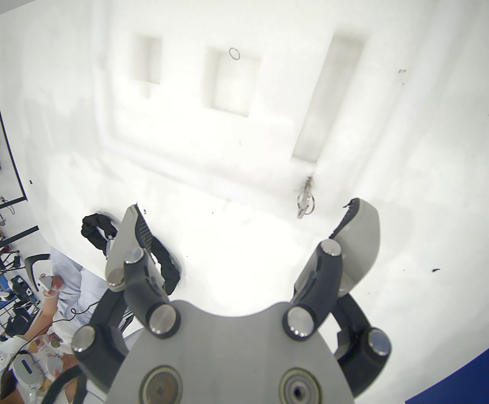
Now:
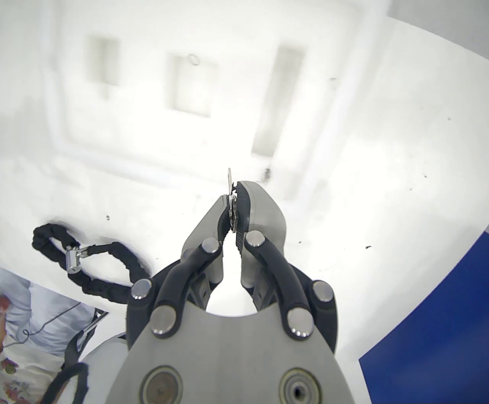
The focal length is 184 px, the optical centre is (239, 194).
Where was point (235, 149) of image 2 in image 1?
[273, 152]
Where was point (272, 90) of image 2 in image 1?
[322, 85]
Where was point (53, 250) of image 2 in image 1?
[99, 239]
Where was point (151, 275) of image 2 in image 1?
[180, 272]
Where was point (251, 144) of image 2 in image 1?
[292, 149]
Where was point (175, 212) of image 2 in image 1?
[207, 214]
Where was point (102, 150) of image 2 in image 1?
[142, 148]
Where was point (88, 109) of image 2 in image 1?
[131, 107]
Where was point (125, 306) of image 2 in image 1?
hidden
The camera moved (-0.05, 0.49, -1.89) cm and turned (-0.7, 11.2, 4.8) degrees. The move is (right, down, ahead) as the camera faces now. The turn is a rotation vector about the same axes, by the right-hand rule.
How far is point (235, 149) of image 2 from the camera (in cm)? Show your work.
Same point in image 1: (273, 152)
Lens distortion: small
Without the rotation = (273, 152) rotated by (0.7, -11.2, -4.8) degrees = (233, 149)
Parallax in x = 233 - 235 = -2 px, too small to triangulate
Depth by eye ≈ 19.0 cm
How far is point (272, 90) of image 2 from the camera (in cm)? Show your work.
Same point in image 1: (322, 85)
Lens distortion: small
Without the rotation = (322, 85) rotated by (0.7, -11.2, -4.8) degrees = (273, 84)
Parallax in y = 84 - 90 = -6 px, too small to triangulate
Depth by eye ≈ 16.3 cm
